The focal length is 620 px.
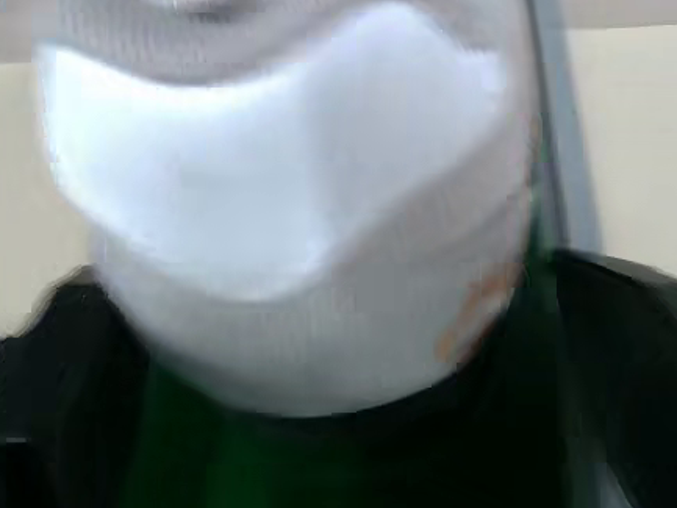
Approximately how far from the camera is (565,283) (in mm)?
96

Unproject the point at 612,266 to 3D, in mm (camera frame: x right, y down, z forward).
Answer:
(38, 2, 88)

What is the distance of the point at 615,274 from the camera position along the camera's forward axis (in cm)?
8.5

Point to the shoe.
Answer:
(293, 161)

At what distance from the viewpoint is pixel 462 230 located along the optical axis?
6.3cm

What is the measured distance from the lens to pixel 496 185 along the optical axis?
0.207 feet

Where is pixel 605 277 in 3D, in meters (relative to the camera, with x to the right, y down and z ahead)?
(0.037, 0.003, 0.087)

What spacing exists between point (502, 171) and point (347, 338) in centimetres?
2.4

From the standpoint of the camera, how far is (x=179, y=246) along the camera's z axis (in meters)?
0.062

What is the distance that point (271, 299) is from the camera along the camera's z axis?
0.063m

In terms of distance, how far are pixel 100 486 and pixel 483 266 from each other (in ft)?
0.165

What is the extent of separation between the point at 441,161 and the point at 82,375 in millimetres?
43

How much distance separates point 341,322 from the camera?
66mm

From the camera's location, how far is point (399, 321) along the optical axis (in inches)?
2.72

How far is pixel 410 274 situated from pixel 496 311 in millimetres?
25
